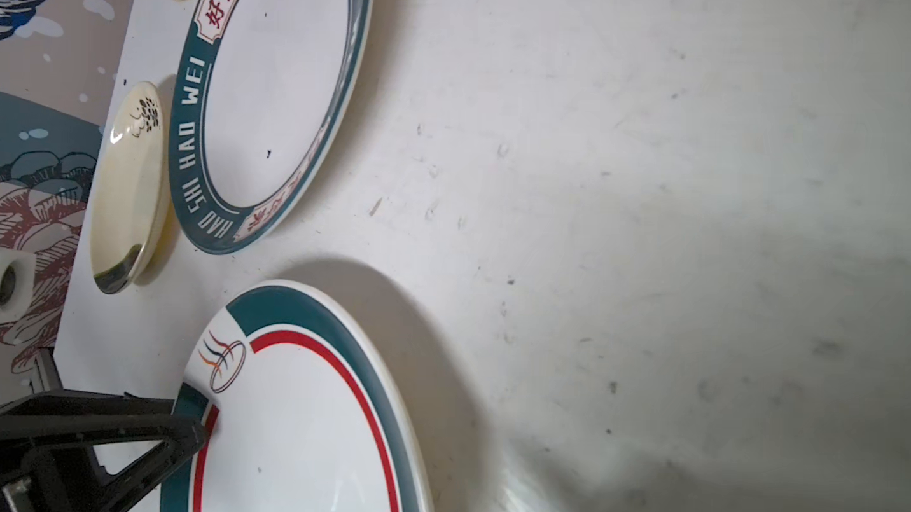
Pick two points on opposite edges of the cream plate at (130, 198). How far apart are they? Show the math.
True size ≈ 15.2 cm
Opposite edges: (119, 291), (143, 81)
Size in pixels = √((143 − 119)² + (291 − 81)²) = 211 px
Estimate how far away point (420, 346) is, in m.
0.147
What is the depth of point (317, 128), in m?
0.192
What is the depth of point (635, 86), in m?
0.111
